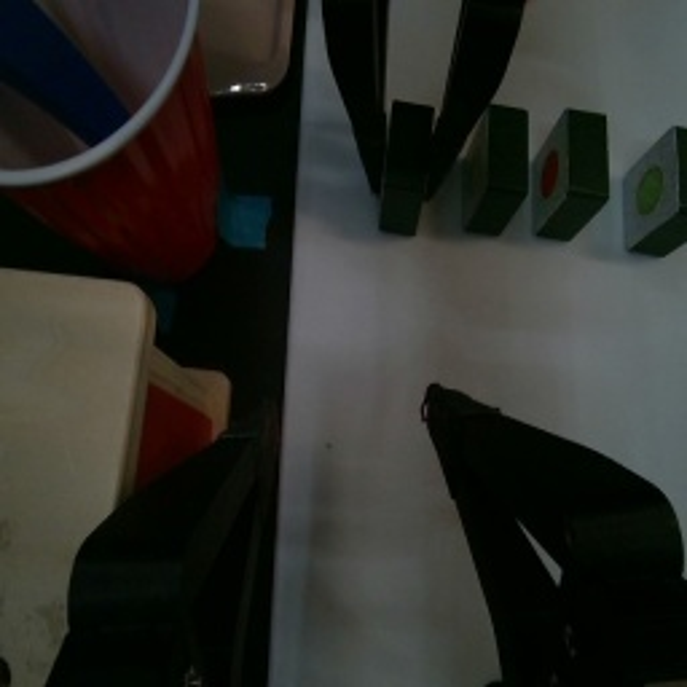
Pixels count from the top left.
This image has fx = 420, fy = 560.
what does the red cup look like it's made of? it looks like it's made of plastic.
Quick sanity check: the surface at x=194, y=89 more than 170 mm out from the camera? nope
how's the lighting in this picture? it's pretty dim, with the dark parts losing a lot of detail.
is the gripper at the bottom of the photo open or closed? it's wide open
